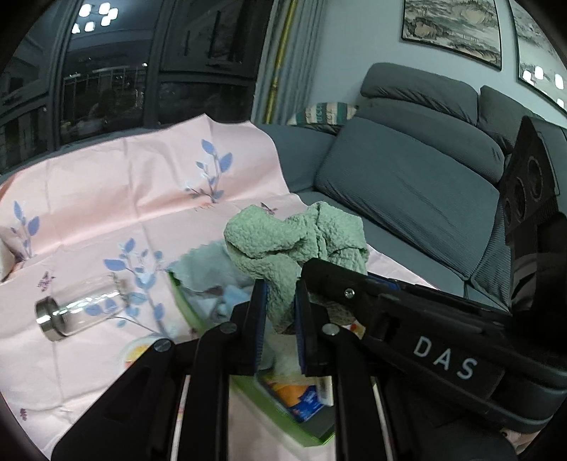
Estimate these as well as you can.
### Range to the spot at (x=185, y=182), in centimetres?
50.1

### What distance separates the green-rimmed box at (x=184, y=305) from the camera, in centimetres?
23.1

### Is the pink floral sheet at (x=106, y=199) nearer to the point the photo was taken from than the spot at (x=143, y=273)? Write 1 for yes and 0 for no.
0

